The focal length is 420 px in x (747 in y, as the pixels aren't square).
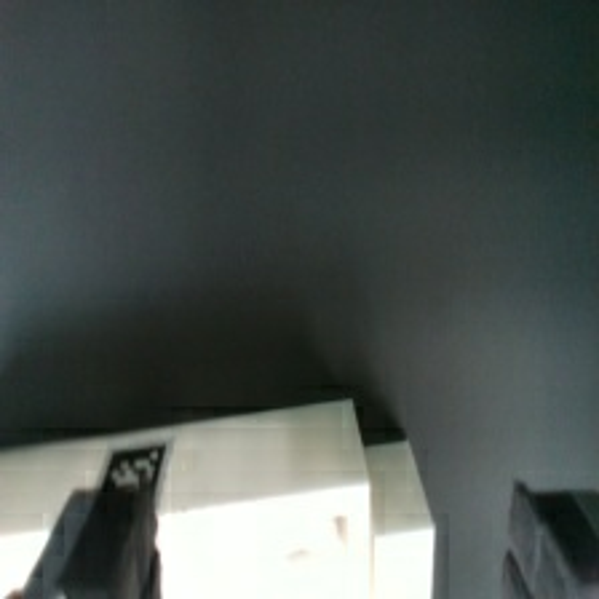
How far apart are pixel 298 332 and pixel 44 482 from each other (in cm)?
9.6

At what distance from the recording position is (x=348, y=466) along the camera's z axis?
14.8cm

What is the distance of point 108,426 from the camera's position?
0.164 meters

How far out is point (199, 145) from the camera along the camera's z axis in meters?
0.145

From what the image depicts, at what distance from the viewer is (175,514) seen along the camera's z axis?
0.458 feet

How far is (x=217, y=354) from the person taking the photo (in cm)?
16.1

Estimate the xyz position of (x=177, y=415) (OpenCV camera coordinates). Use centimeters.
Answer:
(-4.9, 2.7, 16.6)

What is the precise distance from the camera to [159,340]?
0.520ft

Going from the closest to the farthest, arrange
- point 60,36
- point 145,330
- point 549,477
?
point 60,36, point 145,330, point 549,477

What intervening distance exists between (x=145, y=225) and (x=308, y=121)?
0.061 meters

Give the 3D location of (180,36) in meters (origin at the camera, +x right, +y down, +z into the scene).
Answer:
(-0.040, -0.047, 0.137)

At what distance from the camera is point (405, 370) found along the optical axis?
0.553ft

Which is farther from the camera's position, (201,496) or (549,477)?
(549,477)

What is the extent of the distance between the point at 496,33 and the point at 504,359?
7.1cm

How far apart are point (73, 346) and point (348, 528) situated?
0.108m

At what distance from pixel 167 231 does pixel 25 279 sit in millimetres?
51

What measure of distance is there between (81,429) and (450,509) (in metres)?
0.153

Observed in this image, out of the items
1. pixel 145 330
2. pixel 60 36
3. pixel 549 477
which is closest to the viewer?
pixel 60 36

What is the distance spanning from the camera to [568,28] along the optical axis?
0.145m

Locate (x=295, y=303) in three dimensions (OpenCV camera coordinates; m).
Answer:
(-0.003, 0.002, 0.159)

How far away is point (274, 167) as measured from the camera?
148 millimetres

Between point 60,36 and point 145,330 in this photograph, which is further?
point 145,330
